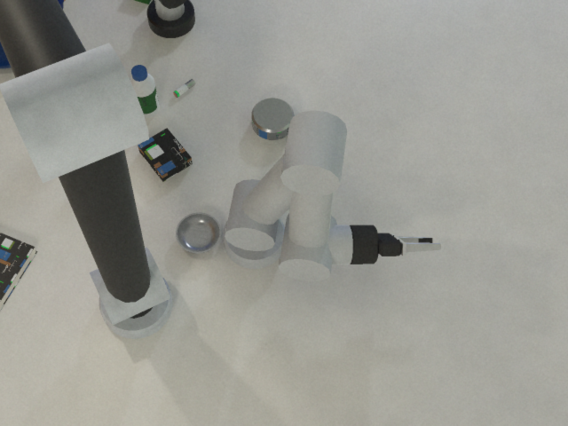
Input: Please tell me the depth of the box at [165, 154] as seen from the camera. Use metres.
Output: Close to 1.53 m.
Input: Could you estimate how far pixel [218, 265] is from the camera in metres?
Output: 1.45 m, roughly.
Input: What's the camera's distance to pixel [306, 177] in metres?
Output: Roughly 1.15 m.
